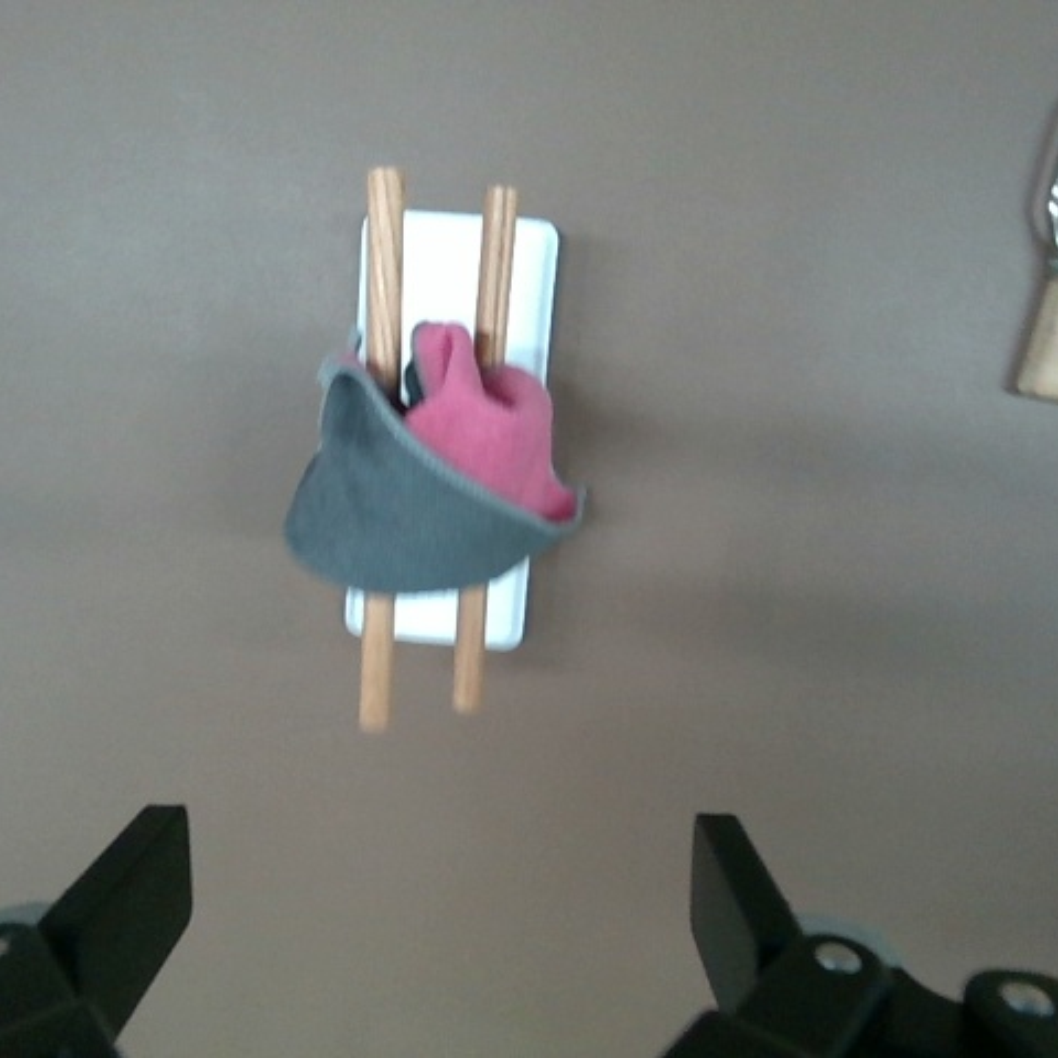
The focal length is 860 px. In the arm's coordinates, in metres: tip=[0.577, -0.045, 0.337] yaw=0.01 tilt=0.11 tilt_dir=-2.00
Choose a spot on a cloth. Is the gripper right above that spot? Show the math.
Cloth: pixel (424, 474)
Going straight down, the gripper lands at: (506, 534)
Error right in the image ≈ -0.025 m
Error up in the image ≈ 0.054 m
Image right, in the arm's axes = (cos(yaw), sin(yaw)) = (cos(0.01), sin(0.01)) = (1.000, 0.010)
Image up, in the arm's axes = (-sin(yaw), cos(yaw)) = (-0.010, 1.000)
Move = error right × image right + error up × image up = -0.025 × (1.000, 0.010) + 0.054 × (-0.010, 1.000) = (-0.026, 0.054) m
Target = tip + move = (0.577, -0.045) + (-0.026, 0.054) = (0.551, 0.009) m
Length of the move = √((-0.026)² + 0.054²) = 0.060 m
Lined up (within 0.02 m)? 0.060 ≥ 0.02, so no
